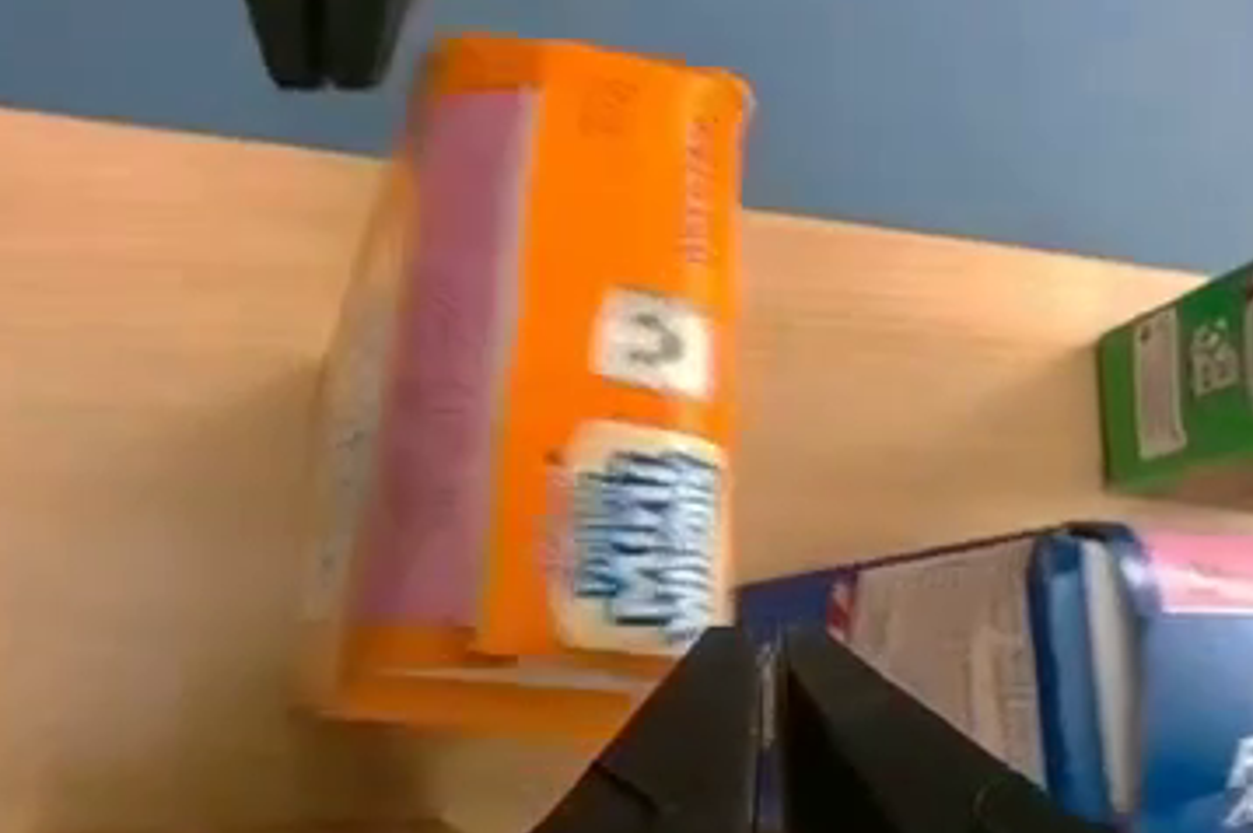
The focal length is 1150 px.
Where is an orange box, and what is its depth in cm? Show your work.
Location: (526, 407)
Edge pixels: (511, 730), (558, 42)
Apparent size = √((558 - 511)² + (730 - 42)²) = 690 px
Actual size ≈ 7.1 cm
Distance from the camera = focal length × actual size / apparent size = 1150 × 7.1 / 690 = 11.8 cm
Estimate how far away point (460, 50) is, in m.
0.119
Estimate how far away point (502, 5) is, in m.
0.307
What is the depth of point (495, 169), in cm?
11.6
